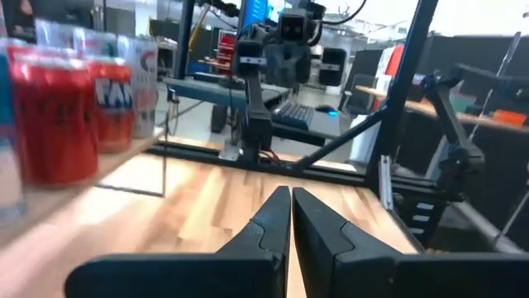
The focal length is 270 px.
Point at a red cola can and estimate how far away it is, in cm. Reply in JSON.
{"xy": [52, 81], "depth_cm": 23.0}
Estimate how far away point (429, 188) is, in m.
0.81
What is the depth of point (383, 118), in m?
0.71
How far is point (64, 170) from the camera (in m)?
0.26
